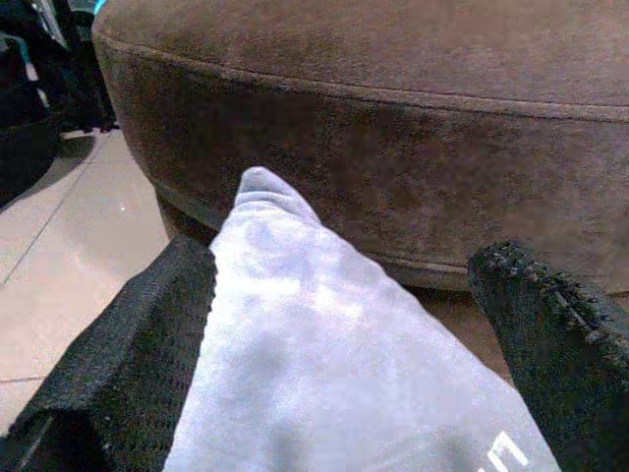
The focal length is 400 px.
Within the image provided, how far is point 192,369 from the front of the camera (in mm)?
86

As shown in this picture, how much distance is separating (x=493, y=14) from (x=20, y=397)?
0.617 meters

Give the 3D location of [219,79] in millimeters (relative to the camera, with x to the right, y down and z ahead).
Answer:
(-61, -104, 268)

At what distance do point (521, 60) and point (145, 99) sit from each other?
0.891 ft

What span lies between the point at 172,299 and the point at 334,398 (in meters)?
0.139

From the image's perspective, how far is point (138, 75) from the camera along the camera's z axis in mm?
316

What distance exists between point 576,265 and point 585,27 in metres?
0.157

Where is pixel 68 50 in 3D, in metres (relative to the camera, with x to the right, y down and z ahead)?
(-0.605, -0.460, 1.001)

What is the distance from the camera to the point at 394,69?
0.232 metres

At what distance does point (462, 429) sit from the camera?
17.4 cm

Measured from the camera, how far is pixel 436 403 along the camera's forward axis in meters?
0.182

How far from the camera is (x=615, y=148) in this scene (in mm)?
232

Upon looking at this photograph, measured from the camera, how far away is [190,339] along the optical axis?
0.279 feet

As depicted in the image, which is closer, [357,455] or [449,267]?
[357,455]

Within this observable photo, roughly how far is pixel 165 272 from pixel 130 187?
0.863m

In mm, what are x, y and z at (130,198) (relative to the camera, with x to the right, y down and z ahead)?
(-375, -75, 830)

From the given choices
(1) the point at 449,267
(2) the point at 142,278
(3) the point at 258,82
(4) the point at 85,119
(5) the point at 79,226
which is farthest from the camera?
(4) the point at 85,119

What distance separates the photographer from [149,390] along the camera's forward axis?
2.67 inches

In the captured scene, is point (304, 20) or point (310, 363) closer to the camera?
point (310, 363)

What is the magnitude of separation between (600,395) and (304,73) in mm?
225

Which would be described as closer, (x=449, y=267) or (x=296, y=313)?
(x=296, y=313)

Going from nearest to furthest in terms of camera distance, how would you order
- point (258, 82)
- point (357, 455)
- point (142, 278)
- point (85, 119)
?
point (142, 278) → point (357, 455) → point (258, 82) → point (85, 119)

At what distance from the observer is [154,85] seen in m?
0.308
